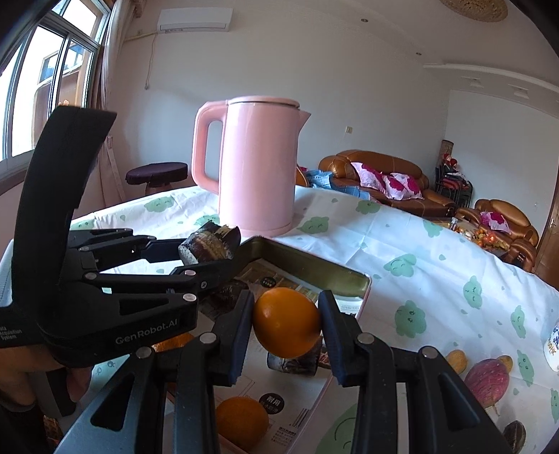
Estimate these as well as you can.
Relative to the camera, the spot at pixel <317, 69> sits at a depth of two hundred nineteen centimetres.
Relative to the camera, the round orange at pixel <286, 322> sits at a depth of ten centimetres.
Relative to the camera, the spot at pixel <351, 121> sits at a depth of two hundred sixty-one centimetres.
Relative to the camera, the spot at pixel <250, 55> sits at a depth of one hundred eighty-nine centimetres.
